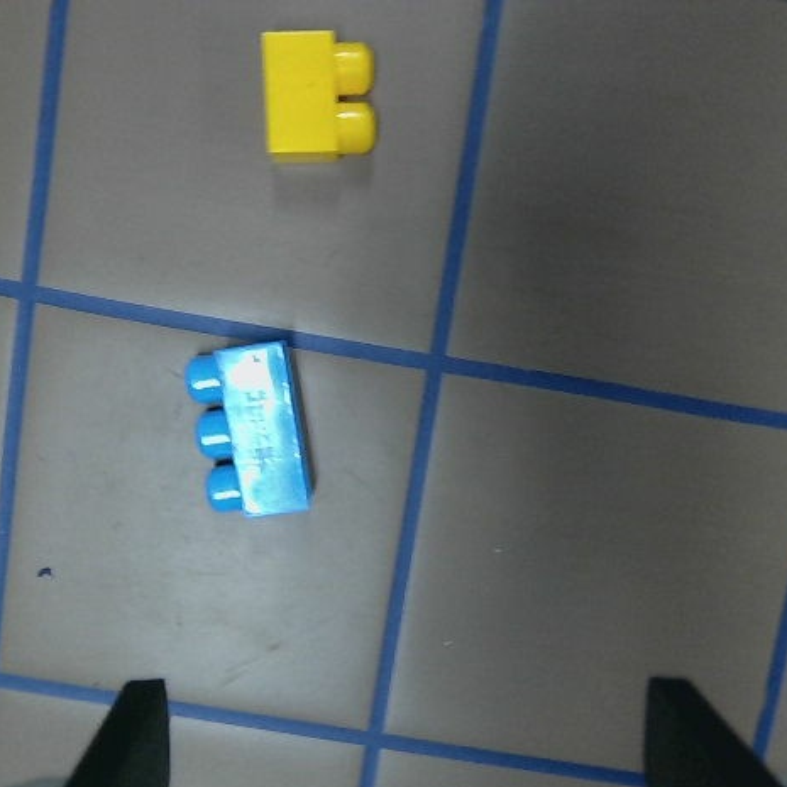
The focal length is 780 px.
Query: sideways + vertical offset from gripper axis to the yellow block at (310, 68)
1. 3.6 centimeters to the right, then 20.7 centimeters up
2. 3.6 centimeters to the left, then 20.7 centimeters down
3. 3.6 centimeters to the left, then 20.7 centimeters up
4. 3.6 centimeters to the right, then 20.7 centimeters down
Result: 3. 3.6 centimeters to the left, then 20.7 centimeters up
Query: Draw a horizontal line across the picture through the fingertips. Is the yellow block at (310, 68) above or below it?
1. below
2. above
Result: 2. above
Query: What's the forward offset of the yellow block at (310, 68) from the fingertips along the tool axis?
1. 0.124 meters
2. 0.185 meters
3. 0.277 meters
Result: 3. 0.277 meters
